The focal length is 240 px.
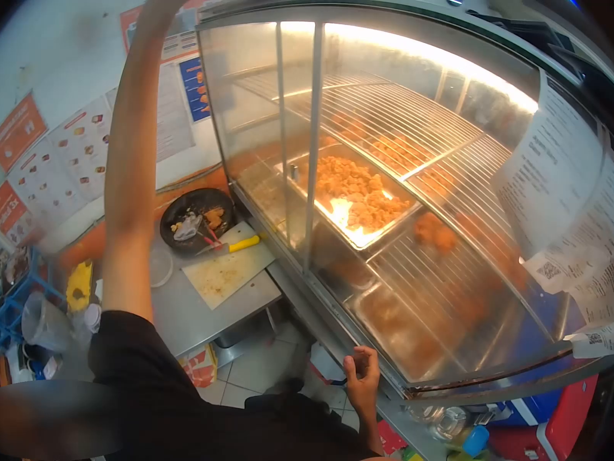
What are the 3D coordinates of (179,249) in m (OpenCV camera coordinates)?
(-0.551, 0.080, 0.911)

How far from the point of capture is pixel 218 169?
114.9cm

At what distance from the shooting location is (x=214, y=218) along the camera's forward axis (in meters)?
0.992

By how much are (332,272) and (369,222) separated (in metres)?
0.265

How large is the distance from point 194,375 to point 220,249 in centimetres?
92.5

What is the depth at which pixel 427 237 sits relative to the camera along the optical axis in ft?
1.715

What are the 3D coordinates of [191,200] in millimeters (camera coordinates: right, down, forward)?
(-590, -158, 1101)

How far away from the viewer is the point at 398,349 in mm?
536

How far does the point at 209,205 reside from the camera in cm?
107.1

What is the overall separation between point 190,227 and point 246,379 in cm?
107.4

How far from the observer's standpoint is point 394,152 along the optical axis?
709 millimetres

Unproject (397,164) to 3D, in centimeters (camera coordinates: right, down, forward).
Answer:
(28.8, -21.1, 69.2)

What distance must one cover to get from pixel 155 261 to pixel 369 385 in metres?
0.933

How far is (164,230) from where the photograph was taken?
0.947 metres

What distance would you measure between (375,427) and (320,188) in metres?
0.568

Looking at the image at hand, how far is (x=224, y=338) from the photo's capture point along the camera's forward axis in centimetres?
132.2

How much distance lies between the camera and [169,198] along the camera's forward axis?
1.073 metres

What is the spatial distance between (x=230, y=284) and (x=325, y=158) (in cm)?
56.3
